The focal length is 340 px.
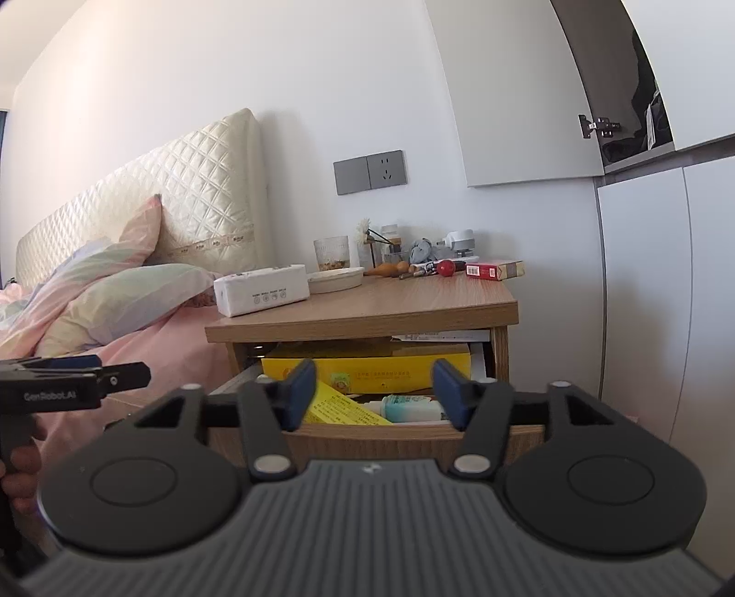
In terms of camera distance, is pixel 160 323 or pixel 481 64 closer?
pixel 160 323

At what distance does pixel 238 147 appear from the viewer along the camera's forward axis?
2.440 ft

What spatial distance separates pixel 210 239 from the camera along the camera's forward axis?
0.745m

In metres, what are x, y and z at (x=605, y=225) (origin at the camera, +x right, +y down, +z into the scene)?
(0.539, -0.137, 0.655)

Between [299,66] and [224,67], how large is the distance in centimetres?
26.7

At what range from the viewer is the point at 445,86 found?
0.710m

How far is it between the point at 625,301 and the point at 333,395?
0.646m

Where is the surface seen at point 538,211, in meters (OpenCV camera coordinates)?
(0.382, -0.167, 0.716)

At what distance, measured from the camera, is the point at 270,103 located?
80.6 centimetres

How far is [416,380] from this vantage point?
1.304ft

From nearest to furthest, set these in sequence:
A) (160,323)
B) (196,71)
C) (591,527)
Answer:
(591,527) < (160,323) < (196,71)

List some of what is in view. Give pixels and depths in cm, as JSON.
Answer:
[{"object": "small white bottle", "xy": [411, 408], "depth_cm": 35.6}]

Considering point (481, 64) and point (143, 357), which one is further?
point (481, 64)

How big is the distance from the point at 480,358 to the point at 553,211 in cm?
51.2

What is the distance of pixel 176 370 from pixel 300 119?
66.9cm

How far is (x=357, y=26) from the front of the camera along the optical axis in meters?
0.721

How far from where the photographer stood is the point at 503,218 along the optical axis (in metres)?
0.738

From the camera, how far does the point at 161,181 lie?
0.775 metres
